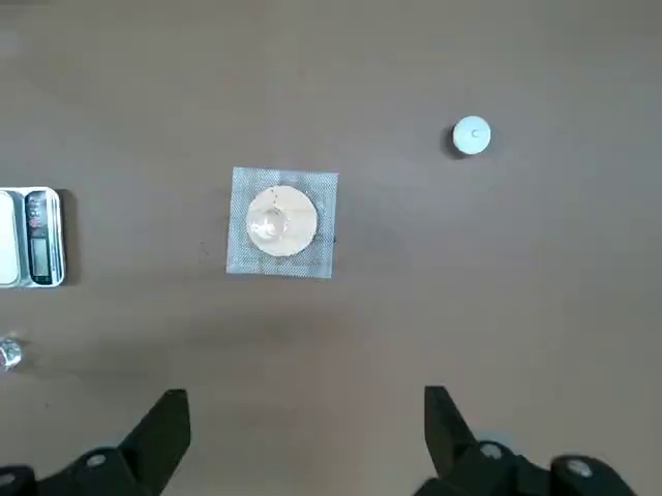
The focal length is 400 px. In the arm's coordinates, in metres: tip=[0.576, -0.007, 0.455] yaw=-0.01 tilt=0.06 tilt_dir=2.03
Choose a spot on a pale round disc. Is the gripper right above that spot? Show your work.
Pale round disc: at (281, 217)
Spot straight below the gripper: (336, 267)
Offset right in the picture ≈ -0.060 m
Offset up in the picture ≈ 0.073 m
Picture right, in the arm's axes = (cos(yaw), sin(yaw)) = (cos(-0.01), sin(-0.01)) = (1.000, -0.010)
Picture up, in the arm's axes = (-sin(yaw), cos(yaw)) = (0.010, 1.000)
Move = offset right · picture right + offset up · picture up = -0.060 · (1.000, -0.010) + 0.073 · (0.010, 1.000) = (-0.059, 0.074) m
Target = tip + move = (0.576, -0.007) + (-0.059, 0.074) = (0.517, 0.067) m
Length of the move = √((-0.059)² + 0.074²) = 0.095 m
Lined up (within 0.02 m)? 0.095 ≥ 0.02, so no
